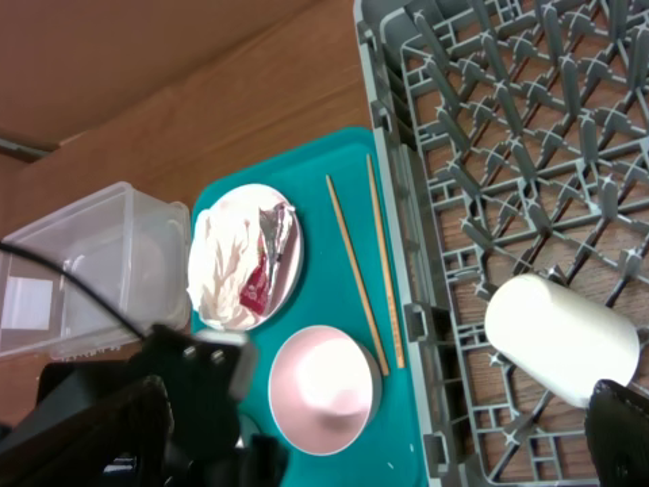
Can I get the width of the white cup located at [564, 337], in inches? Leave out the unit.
2.4
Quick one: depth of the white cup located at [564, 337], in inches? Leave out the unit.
11.0
